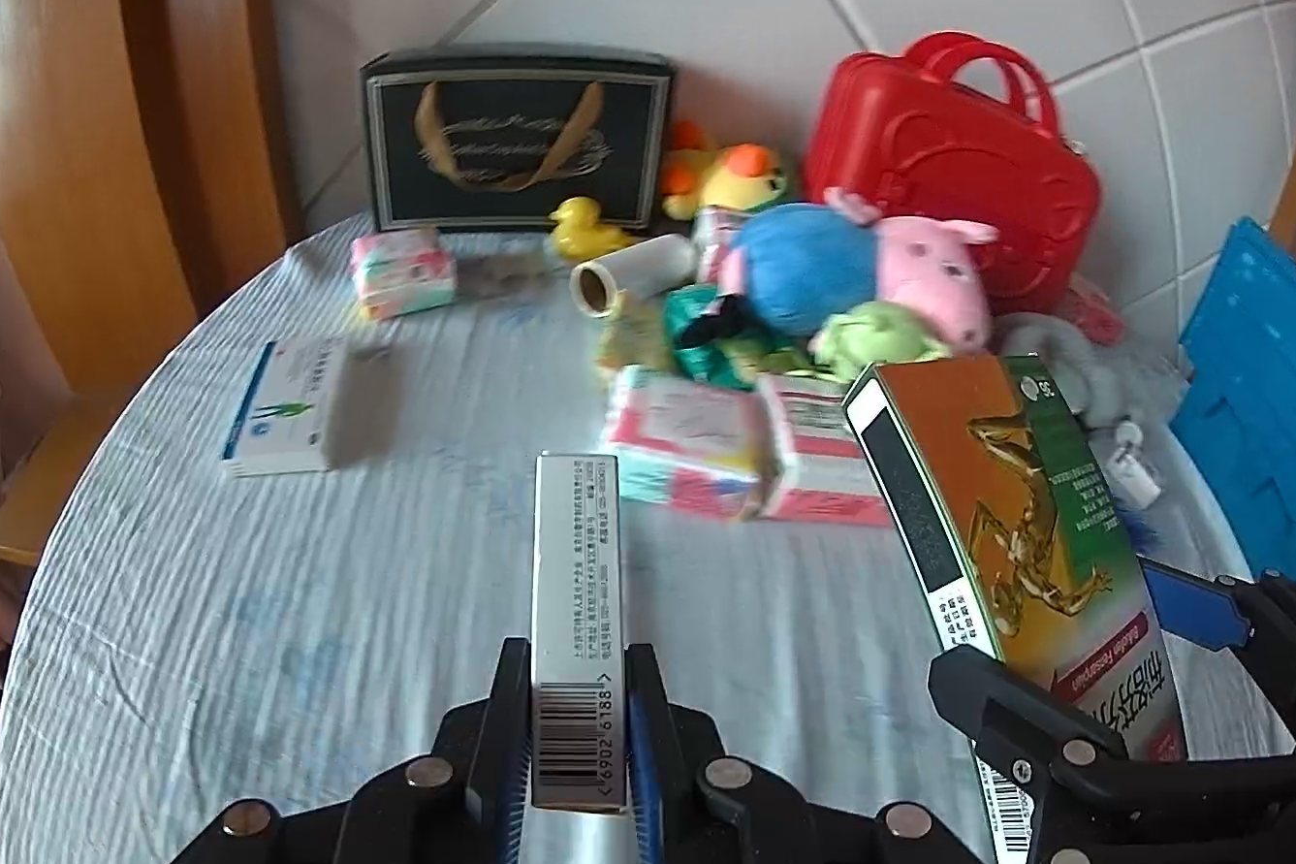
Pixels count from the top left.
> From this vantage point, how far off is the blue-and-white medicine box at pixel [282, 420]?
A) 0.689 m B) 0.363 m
B)
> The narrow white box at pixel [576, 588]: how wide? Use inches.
0.7 in.
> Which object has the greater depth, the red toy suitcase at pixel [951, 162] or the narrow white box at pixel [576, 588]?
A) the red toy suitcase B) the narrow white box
A)
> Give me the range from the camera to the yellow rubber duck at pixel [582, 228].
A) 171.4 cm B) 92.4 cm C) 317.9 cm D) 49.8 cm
D)
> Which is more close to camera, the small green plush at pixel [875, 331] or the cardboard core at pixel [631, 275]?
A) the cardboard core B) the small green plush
B)
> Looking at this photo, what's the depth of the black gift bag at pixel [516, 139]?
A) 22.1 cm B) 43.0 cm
B)
